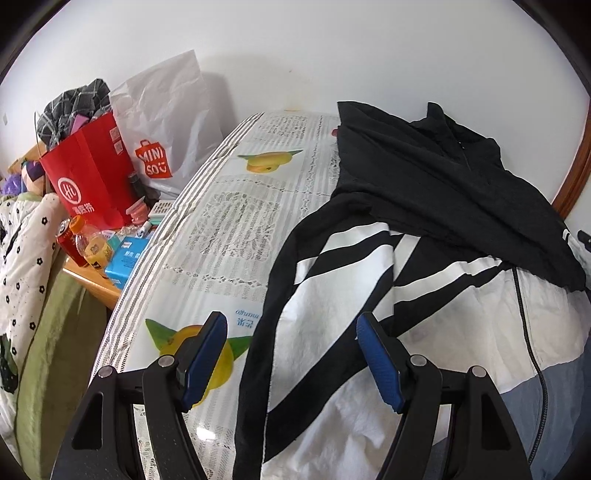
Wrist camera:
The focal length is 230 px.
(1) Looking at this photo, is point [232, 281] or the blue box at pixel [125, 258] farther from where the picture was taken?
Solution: The blue box at pixel [125, 258]
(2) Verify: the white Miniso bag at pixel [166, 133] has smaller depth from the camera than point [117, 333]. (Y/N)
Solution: N
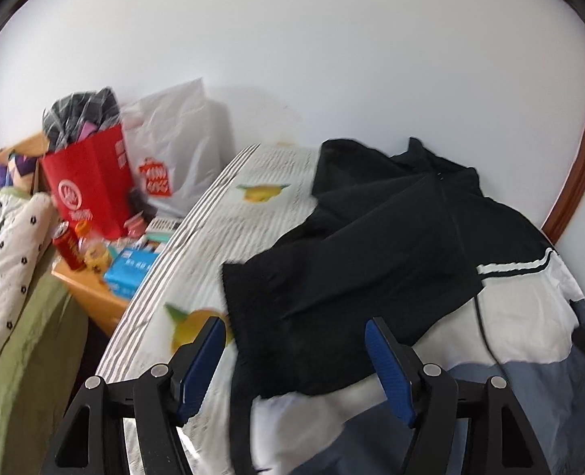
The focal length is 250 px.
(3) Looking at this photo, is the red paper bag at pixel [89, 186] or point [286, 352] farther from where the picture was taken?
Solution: The red paper bag at pixel [89, 186]
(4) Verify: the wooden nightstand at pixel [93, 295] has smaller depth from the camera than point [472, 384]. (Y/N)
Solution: N
